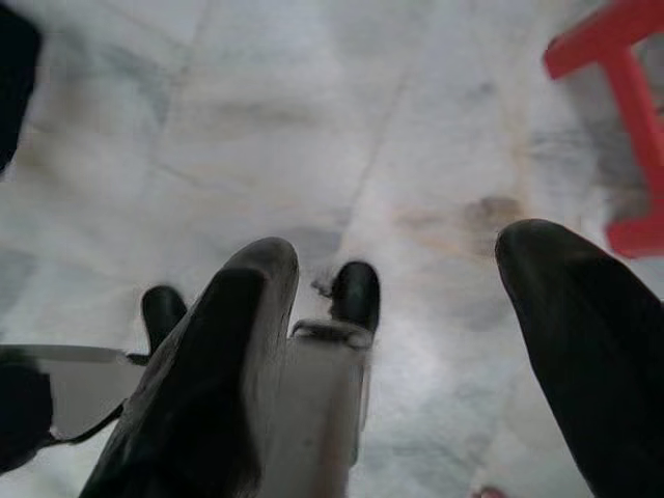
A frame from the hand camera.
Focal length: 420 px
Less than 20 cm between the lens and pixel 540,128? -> nope
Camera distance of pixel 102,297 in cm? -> 63.4 cm
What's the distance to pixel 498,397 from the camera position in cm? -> 60.9 cm
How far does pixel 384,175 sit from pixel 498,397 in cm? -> 36.5 cm
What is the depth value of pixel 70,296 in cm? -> 63.7 cm
